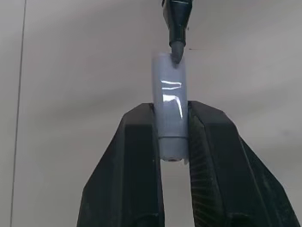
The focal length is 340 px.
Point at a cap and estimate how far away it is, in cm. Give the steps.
Location: (170, 105)
Edges: (166, 52), (174, 161)
Apparent span = √((174 − 166)² + (161 − 52)²) = 109 px
Real span ≈ 3.1 cm
Distance = focal length × real span ÷ apparent span = 340 × 3.1 ÷ 109 = 9.7 cm
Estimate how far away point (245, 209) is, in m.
0.061
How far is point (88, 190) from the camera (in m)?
0.068
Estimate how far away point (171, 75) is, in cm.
9.7
